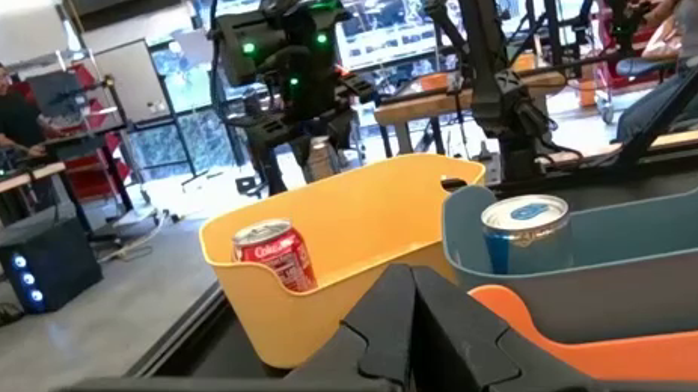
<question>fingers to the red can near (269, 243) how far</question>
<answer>32.2 cm</answer>
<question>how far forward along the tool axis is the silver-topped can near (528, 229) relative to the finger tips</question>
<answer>16.9 cm</answer>
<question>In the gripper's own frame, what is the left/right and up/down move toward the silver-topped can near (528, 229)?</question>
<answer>Right by 8.4 cm; down by 5.7 cm</answer>
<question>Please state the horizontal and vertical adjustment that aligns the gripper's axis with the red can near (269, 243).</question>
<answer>Left by 9.5 cm; down by 11.9 cm</answer>
